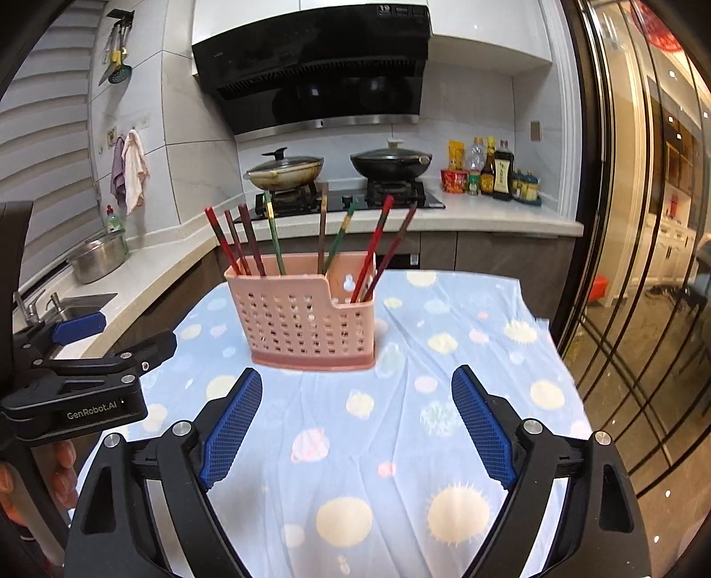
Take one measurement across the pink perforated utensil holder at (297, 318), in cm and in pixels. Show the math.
Physical span ≈ 15.9 cm
Edge pixels: (298, 253), (301, 369)
Span in pixels = √((301 - 298)² + (369 - 253)²) = 116 px
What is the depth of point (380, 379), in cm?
35.1
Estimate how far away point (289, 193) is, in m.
1.06
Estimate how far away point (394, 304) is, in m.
0.50
